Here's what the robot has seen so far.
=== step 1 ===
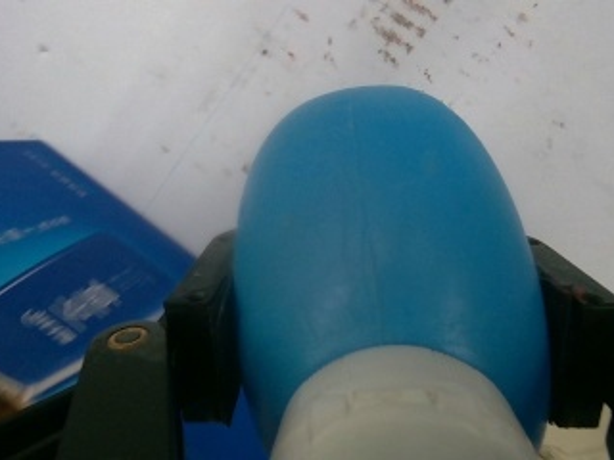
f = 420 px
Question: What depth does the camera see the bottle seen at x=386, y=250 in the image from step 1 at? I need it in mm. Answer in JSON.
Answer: {"answer_mm": 72}

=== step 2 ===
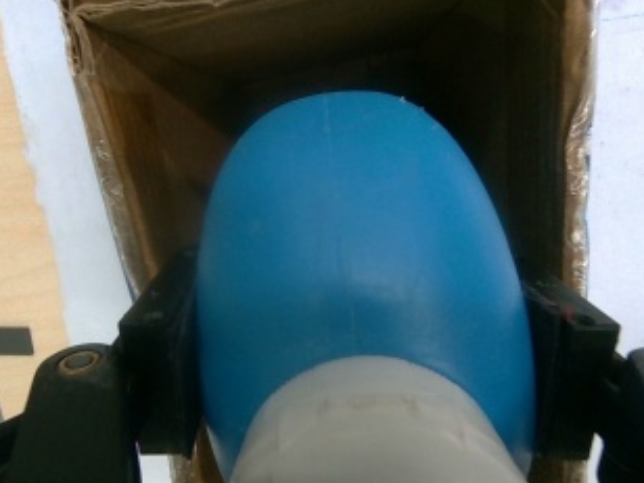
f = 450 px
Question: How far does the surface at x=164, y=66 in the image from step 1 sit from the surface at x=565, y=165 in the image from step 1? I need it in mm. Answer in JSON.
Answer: {"answer_mm": 271}

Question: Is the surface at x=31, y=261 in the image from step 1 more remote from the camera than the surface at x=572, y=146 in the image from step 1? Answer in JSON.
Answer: {"answer": false}

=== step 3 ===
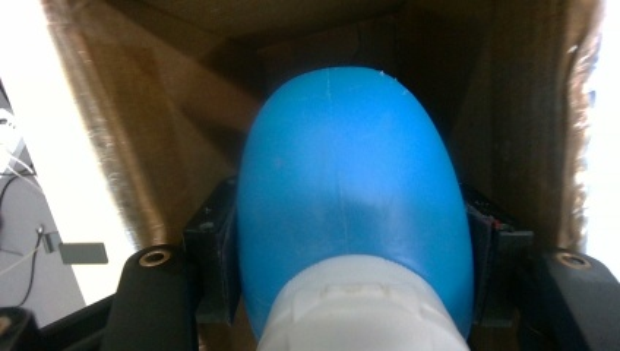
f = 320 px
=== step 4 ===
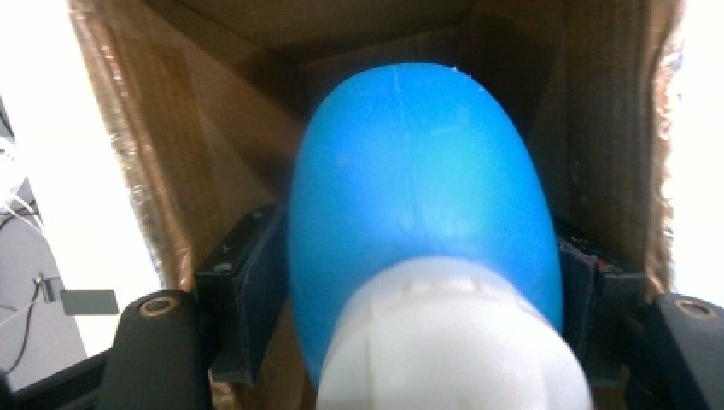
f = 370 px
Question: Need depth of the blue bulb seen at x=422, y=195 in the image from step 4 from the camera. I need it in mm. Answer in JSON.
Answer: {"answer_mm": 71}

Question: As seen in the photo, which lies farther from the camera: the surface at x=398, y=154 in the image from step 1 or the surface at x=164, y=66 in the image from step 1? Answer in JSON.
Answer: {"answer": "surface at x=164, y=66 in the image from step 1"}

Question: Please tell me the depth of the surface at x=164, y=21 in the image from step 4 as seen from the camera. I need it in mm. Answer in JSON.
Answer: {"answer_mm": 86}

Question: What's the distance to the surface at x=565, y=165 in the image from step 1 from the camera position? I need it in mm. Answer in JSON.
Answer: {"answer_mm": 264}

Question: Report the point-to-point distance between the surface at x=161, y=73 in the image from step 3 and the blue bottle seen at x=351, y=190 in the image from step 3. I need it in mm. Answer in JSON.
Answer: {"answer_mm": 66}

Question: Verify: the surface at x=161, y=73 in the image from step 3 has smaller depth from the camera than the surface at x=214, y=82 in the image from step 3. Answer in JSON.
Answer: {"answer": true}

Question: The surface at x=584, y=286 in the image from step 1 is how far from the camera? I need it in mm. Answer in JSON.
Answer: {"answer_mm": 76}

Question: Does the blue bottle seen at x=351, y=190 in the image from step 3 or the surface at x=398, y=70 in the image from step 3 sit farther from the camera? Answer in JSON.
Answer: {"answer": "surface at x=398, y=70 in the image from step 3"}

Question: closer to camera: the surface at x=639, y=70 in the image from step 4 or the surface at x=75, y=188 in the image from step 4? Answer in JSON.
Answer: {"answer": "surface at x=639, y=70 in the image from step 4"}

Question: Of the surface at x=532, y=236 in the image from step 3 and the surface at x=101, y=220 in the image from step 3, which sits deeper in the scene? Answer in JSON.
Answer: {"answer": "surface at x=101, y=220 in the image from step 3"}

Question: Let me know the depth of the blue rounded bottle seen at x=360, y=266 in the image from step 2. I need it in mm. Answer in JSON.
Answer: {"answer_mm": 72}

